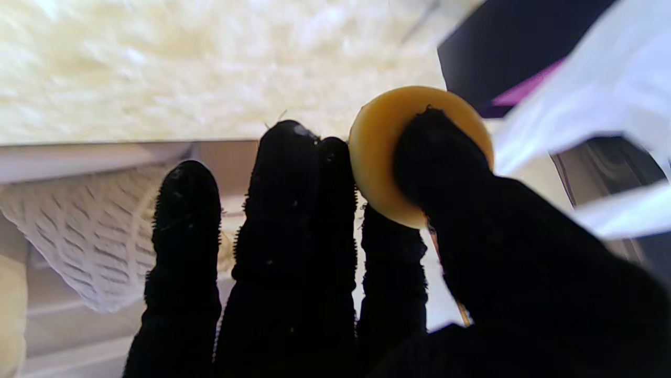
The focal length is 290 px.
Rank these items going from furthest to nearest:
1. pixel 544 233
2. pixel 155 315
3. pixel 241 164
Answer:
pixel 241 164 > pixel 155 315 > pixel 544 233

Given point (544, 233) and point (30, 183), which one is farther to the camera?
point (30, 183)

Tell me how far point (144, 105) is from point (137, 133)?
3.03 inches

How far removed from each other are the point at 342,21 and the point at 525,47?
12.9cm

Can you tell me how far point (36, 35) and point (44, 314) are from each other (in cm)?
26.4

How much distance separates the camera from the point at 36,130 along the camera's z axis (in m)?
0.307

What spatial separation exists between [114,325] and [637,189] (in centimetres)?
113.1

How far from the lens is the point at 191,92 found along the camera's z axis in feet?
0.944

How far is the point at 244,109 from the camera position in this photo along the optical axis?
0.346 metres

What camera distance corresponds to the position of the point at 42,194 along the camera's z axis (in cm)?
31.6

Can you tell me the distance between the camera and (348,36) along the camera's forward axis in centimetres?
24.1

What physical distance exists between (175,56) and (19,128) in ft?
0.708

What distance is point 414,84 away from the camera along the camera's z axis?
0.345 meters

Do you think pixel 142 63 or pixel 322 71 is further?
pixel 322 71

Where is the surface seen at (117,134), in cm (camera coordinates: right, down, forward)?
(-25.3, -6.5, 35.0)

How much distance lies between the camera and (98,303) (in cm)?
30.1

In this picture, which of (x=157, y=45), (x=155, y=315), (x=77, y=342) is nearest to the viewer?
(x=155, y=315)

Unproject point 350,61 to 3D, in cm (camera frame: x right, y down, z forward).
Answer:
(2.7, -12.2, 27.8)

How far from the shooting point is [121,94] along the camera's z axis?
273 mm

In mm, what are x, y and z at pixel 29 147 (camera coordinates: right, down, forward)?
(-336, -46, 322)

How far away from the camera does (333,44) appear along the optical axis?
0.250 metres

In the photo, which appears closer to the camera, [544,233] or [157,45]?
[544,233]

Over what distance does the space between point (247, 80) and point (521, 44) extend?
0.752 feet
